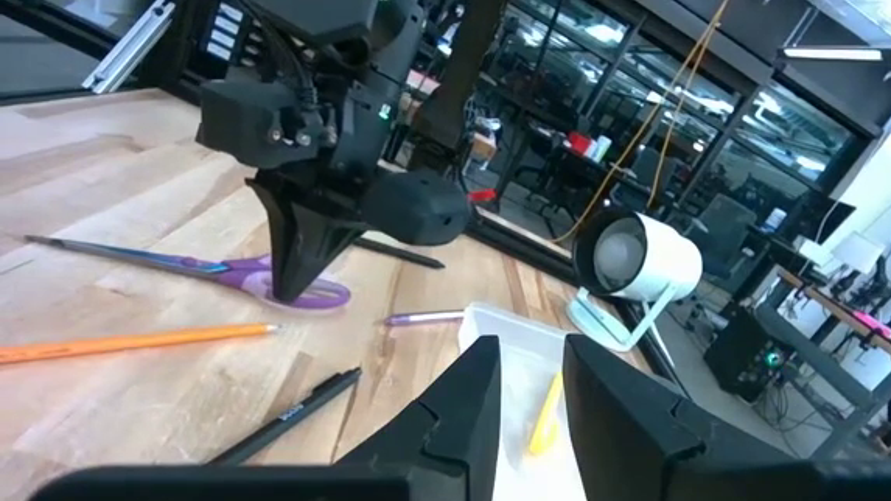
- Which horizontal direction does the purple-handled scissors near (240, 273) take toward the orange pencil near (42, 350) in this image, right or left?
- left
- To get to the black pen near (333, 386), what vertical direction in the photo does the purple-handled scissors near (240, 273) need to move in?
- down
- Horizontally in the image, which side of the gripper is the black pen near (333, 386) on?
- left
- Is the orange pencil near (42, 350) positioned on the right or on the left of the pale purple pen near (429, 316), as seen in the image?
- left
